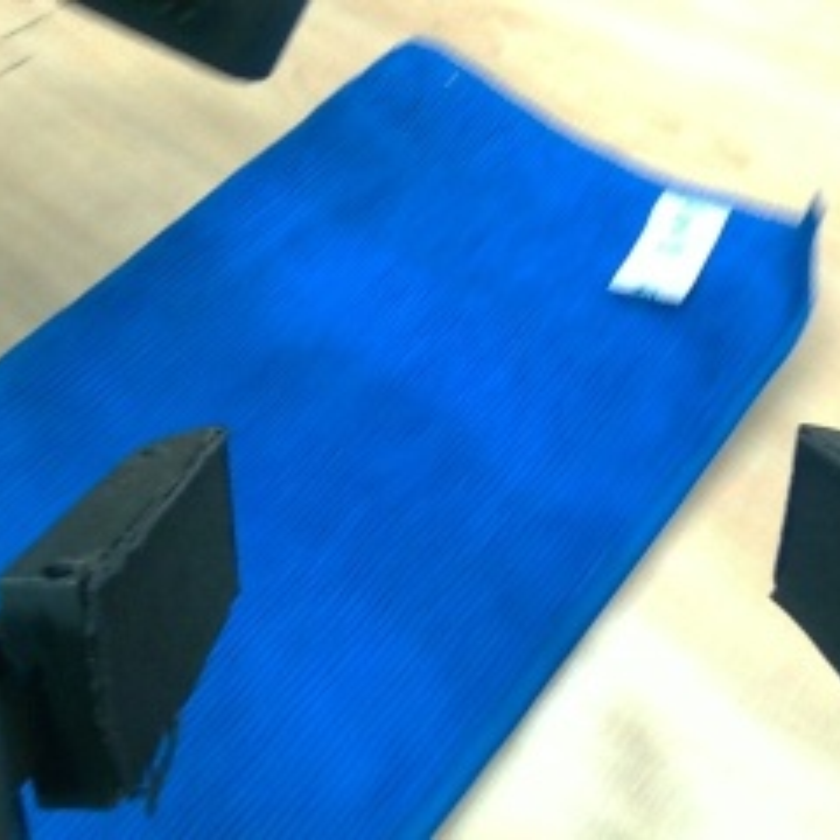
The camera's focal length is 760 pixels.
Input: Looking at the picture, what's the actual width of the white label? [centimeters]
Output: Approx. 1.9 cm
